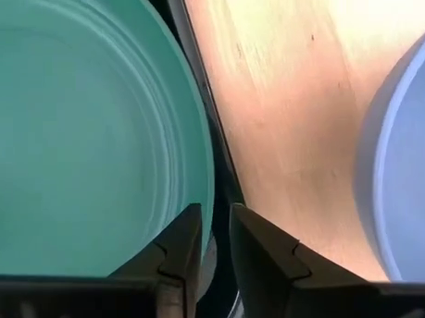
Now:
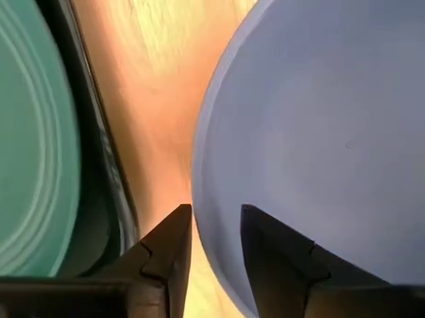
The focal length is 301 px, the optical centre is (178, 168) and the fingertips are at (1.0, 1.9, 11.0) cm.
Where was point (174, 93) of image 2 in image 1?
[280, 125]
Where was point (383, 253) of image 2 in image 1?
out of view
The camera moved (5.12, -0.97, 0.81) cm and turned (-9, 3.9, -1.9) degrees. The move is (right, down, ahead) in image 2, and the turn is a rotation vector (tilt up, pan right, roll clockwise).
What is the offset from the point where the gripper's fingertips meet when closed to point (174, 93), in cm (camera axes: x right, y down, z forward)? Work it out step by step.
Match in image 1: (280, 125)
Lens distortion: small
With the camera's turn undone = (280, 125) rotated by (9, -3.9, 1.9) degrees = (263, 80)
Disparity in x = 263 - 174 = 89 px
Pixels from centre = 263 - 178 = 85 px
Depth = (focal length × move right - pixels from centre × move ahead) / disparity = (301 × 5.12 - 85 × 0.81) / 89 = (1541.12 - 68.85) / 89 = 1472.27 / 89 = 16.5 cm
Right of the camera = (x - centre x) × depth / focal length = (174 - 178) × 16.5 / 301 = -0.2 cm
Down from the camera = (y - centre y) × depth / focal length = (93 - 168) × 16.5 / 301 = -4.1 cm
From the fingertips = (right, down, depth) - fingertips = (-0.2, -4.1, 16.5) - (1.0, 1.9, 11.0) = (-1.2, -6.0, 5.5) cm
Between the fingers? no
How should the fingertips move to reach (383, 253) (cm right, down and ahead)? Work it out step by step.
Match in image 1: out of view, so can't triangulate
Estimated depth ≈ 14.3 cm
Right of the camera ≈ 9.9 cm
Down from the camera ≈ 4.1 cm
From the fingertips = (right, down, depth) - fingertips = (9.9, 4.1, 14.3) - (1.0, 1.9, 11.0) = (8.9, 2.2, 3.3) cm
Between the fingers? no
